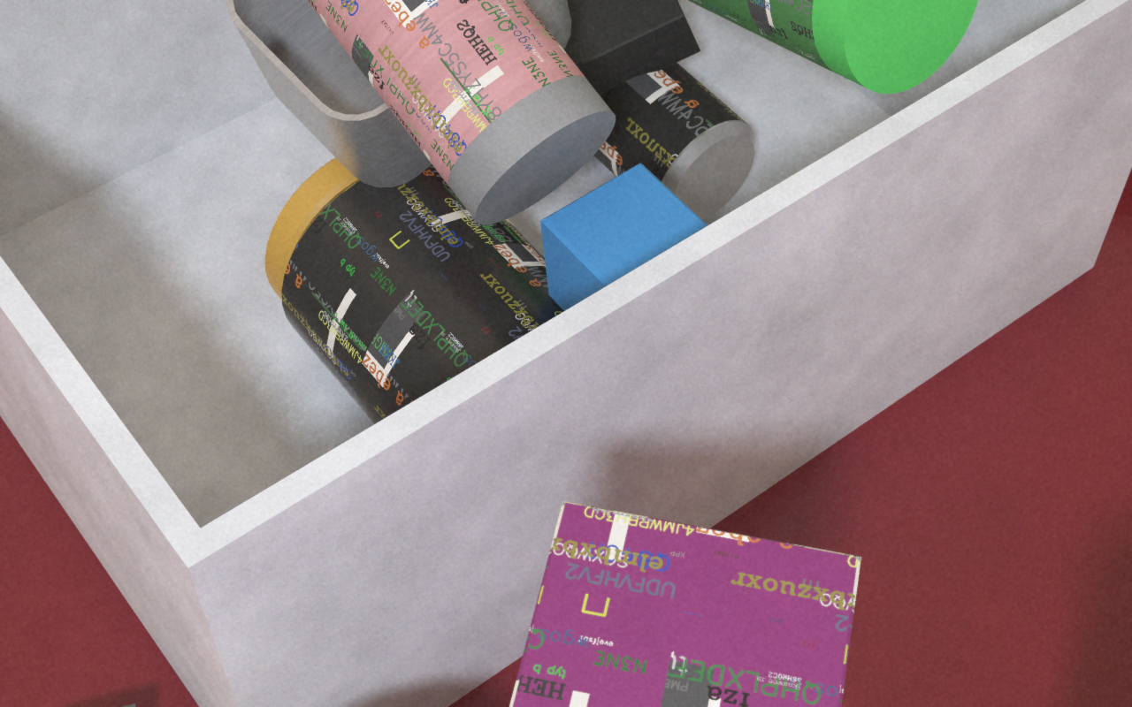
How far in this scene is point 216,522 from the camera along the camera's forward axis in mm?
442

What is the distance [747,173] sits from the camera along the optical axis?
0.719m

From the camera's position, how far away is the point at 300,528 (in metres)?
0.455

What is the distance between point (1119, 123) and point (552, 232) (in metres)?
0.225

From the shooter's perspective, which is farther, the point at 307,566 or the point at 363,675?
the point at 363,675

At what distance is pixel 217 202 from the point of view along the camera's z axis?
0.733 meters

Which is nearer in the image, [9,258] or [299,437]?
[299,437]

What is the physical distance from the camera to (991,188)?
0.595 metres

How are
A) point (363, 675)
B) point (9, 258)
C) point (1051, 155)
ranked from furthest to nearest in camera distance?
point (9, 258) → point (1051, 155) → point (363, 675)

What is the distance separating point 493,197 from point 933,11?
159mm

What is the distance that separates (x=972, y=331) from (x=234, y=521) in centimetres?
34.5

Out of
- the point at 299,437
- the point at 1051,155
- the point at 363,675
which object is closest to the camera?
the point at 363,675

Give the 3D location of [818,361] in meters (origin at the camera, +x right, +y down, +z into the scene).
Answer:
(0.089, 0.003, 0.599)

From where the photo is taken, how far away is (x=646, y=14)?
0.682 metres

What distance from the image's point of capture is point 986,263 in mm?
638

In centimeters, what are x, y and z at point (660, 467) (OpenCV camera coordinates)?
(3.2, 3.8, 57.4)

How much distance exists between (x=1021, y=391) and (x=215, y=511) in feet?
1.044

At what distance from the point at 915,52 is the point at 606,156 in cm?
17.9

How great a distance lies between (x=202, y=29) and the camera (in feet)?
2.350

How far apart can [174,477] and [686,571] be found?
312 mm

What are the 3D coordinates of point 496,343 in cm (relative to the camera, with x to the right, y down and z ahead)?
(-2.4, -0.3, 57.7)

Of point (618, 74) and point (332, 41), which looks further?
point (618, 74)

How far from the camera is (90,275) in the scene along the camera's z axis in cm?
70.9
